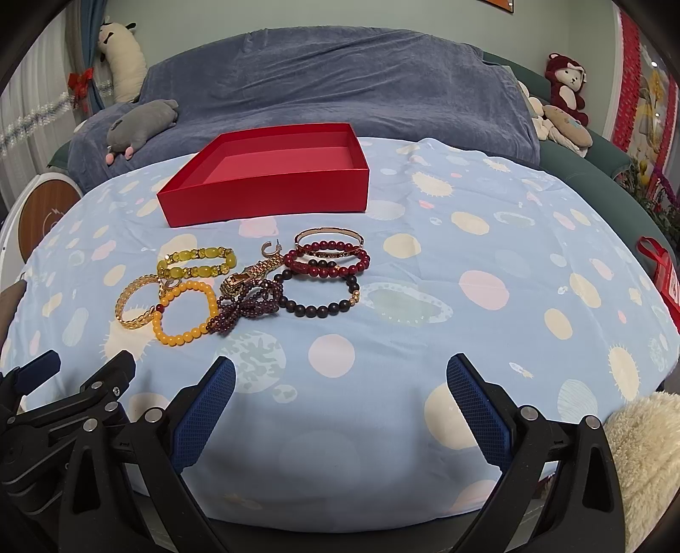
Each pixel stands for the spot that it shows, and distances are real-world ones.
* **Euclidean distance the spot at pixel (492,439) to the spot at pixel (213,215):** 30.6 cm
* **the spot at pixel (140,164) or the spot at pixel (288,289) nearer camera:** the spot at pixel (288,289)
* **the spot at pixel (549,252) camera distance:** 24.1 cm
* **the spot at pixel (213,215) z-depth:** 26.4 cm
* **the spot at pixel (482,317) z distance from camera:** 18.3 cm
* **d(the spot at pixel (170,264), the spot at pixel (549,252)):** 42.1 cm
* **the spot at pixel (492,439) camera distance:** 6.6 cm
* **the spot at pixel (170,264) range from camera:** 22.4 cm
